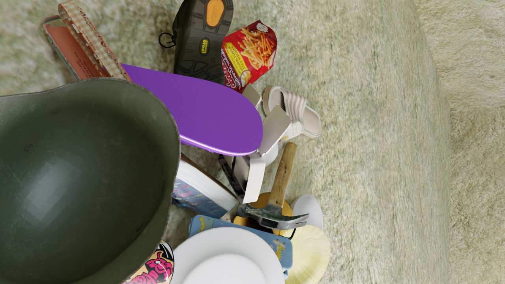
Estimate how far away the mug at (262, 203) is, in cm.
75.3
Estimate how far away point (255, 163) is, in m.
0.630
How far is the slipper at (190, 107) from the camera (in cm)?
59.3
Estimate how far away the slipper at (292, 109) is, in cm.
96.6
